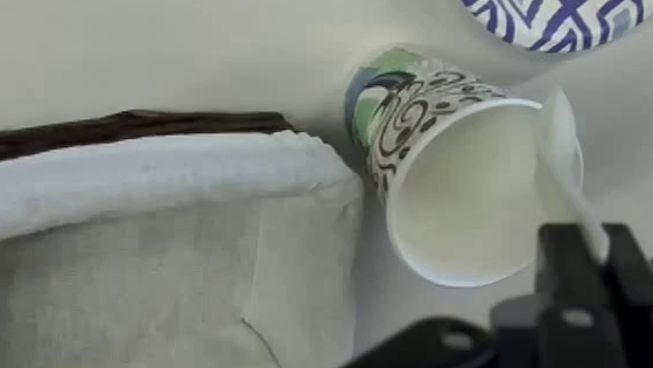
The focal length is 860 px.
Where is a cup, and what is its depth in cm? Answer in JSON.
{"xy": [441, 191], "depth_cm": 39.5}
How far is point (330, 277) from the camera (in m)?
0.374
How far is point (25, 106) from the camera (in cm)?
37.3
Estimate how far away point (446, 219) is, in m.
0.387
